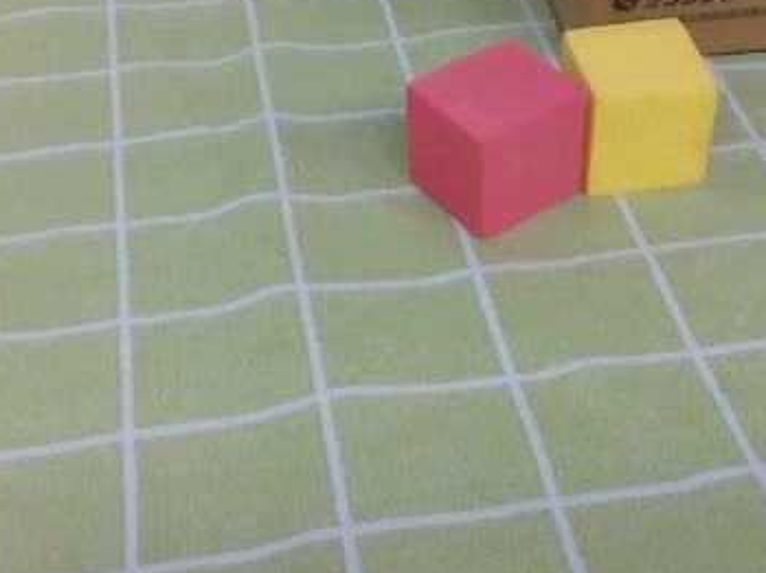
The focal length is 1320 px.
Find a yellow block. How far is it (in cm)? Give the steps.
Pixel: (652, 88)
Opposite edges: (633, 21), (653, 187)
Size in the image = sqrt((653 - 633)^2 + (187 - 21)^2) = 167 px
True size ≈ 5.0 cm
Depth = focal length * true size / size in the image = 1320 * 5.0 / 167 = 39.5 cm
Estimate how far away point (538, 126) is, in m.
0.37
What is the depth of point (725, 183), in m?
0.40
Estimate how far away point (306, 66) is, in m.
0.46
